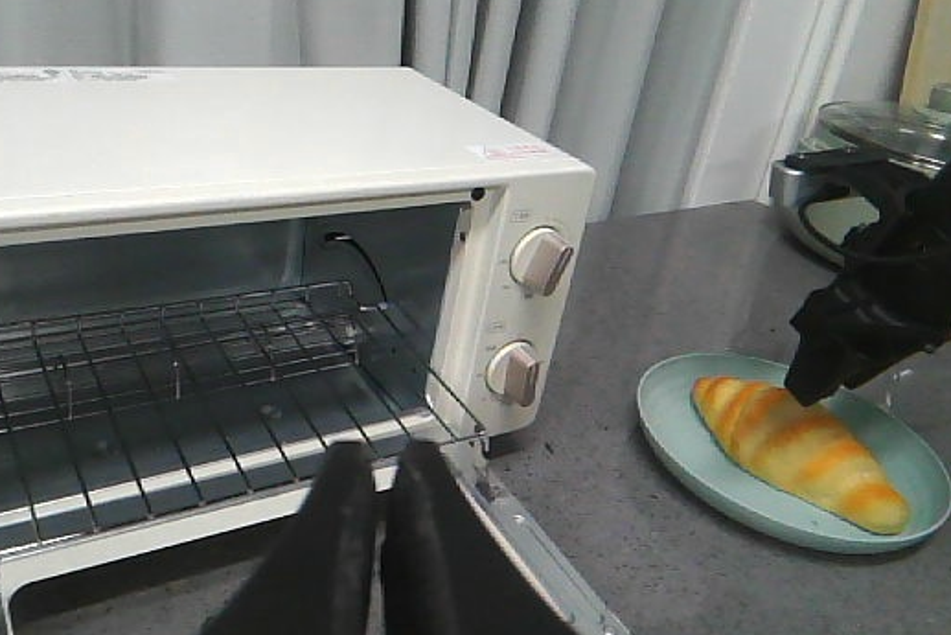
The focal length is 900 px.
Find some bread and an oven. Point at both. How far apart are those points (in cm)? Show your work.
Bread: at (801, 450), depth ≈ 57.4 cm
Oven: at (148, 284), depth ≈ 60.5 cm
Difference across the image ≈ 43.1 cm
Depth difference = 60.5 - 57.4 = 3.1 cm
Total distance = sqrt(difference across the image^2 + depth difference^2) = sqrt(43.1^2 + 3.1^2) = 43.2 cm
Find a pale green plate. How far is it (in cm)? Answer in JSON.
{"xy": [683, 442], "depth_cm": 61.3}
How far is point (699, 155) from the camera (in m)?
1.06
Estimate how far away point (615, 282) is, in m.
0.84
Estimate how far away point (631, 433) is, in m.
0.63
